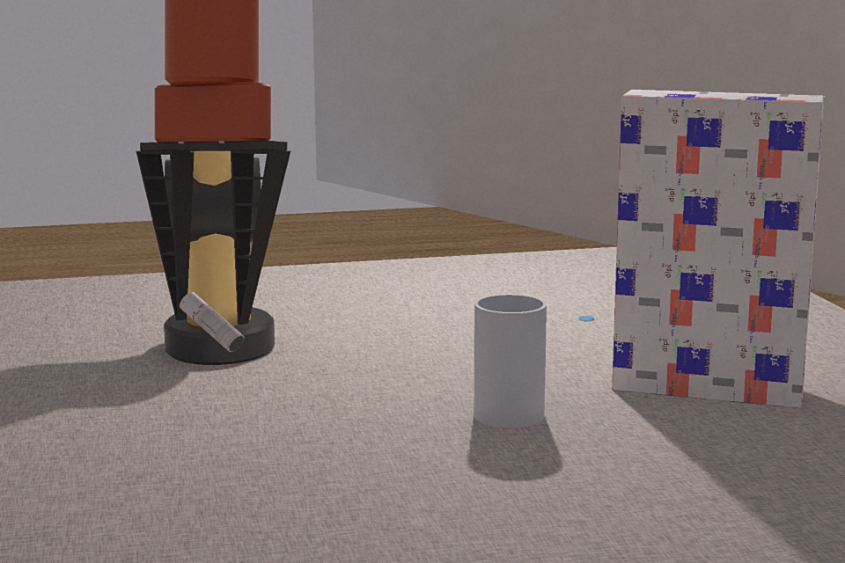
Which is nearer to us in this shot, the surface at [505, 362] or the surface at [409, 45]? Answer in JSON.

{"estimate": "surface at [505, 362]"}

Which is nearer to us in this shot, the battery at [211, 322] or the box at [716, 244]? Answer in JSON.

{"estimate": "battery"}

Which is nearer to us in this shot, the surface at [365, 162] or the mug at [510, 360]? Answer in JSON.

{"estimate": "mug at [510, 360]"}

